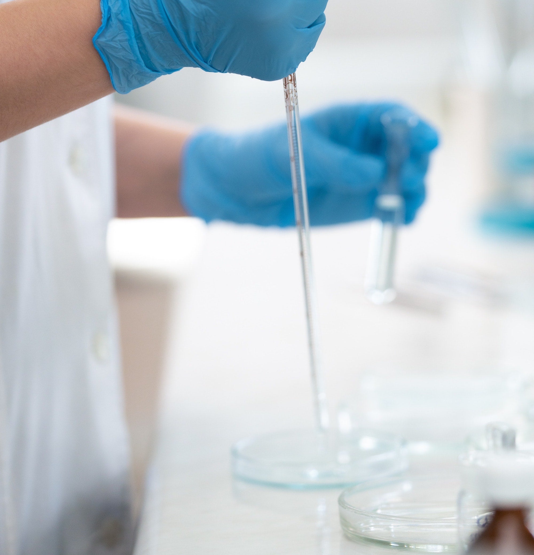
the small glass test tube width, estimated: 1.9 centimetres
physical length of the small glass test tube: 12.9 centimetres
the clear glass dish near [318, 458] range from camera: 52.5 centimetres
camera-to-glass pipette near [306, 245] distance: 51.6 centimetres
